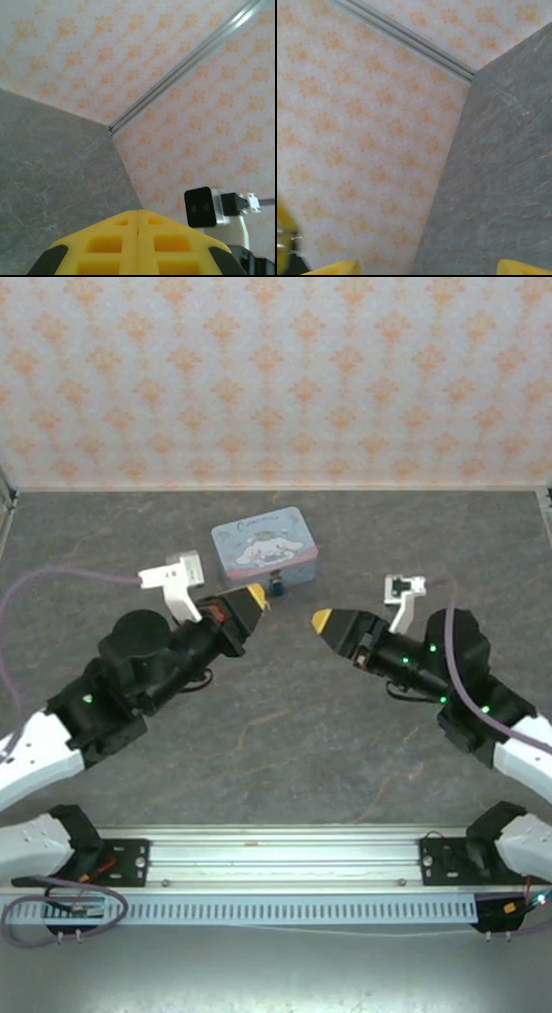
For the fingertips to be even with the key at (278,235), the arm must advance 5.5 cm.
